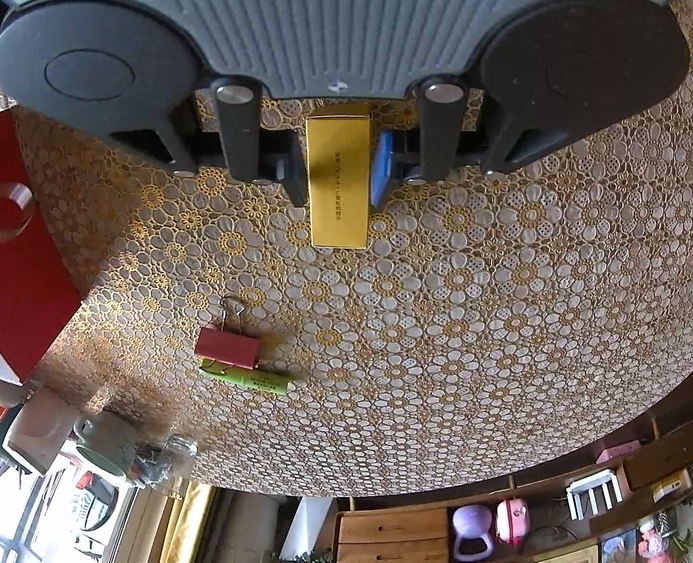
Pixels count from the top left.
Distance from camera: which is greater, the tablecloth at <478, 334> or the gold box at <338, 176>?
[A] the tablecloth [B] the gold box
[A]
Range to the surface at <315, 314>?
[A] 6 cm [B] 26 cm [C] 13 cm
[B]
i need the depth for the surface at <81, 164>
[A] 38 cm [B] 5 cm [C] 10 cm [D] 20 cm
[D]
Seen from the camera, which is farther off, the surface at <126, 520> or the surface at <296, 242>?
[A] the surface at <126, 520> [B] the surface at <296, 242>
[A]
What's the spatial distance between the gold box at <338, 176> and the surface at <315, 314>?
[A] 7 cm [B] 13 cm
[B]
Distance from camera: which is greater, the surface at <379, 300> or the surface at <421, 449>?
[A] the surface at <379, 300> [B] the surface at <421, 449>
[B]
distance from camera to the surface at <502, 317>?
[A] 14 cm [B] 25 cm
[B]
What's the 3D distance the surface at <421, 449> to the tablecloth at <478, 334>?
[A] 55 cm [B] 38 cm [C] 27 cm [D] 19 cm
[D]
